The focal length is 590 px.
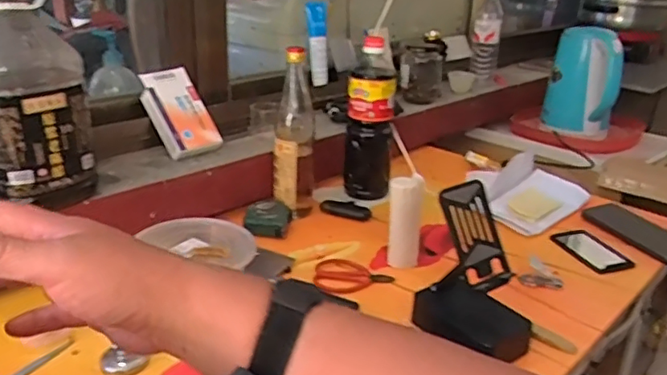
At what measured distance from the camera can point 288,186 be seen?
0.903 m

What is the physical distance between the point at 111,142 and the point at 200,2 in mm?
257

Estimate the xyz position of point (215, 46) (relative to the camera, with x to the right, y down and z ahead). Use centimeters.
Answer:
(-19.2, -23.0, 96.8)

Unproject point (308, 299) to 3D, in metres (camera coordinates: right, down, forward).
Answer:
(-0.014, 0.061, 0.321)

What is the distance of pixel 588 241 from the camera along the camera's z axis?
88.6 centimetres

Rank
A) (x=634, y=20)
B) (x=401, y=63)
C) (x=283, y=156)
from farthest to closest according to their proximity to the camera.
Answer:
1. (x=634, y=20)
2. (x=401, y=63)
3. (x=283, y=156)

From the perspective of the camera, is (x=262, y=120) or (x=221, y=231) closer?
(x=221, y=231)

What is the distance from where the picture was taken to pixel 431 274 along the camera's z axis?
0.808 meters

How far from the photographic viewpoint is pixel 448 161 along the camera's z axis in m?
1.169

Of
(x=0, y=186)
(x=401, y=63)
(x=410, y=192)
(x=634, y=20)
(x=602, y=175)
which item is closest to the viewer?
(x=0, y=186)

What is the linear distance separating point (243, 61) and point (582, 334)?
1.078 m

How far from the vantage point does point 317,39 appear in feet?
3.710

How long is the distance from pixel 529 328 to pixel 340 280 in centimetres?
25.1

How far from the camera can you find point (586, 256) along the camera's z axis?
873mm

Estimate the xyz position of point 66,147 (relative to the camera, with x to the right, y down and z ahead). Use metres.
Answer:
(-0.308, -0.046, 0.683)

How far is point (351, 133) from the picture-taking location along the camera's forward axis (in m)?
0.987

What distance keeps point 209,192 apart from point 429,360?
655 millimetres

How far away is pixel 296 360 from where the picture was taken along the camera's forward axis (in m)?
0.299

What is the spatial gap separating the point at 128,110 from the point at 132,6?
1.279 feet

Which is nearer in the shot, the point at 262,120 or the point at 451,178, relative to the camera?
the point at 262,120

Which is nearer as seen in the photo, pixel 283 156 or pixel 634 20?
pixel 283 156

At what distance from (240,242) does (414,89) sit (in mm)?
672

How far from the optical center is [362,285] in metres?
0.780
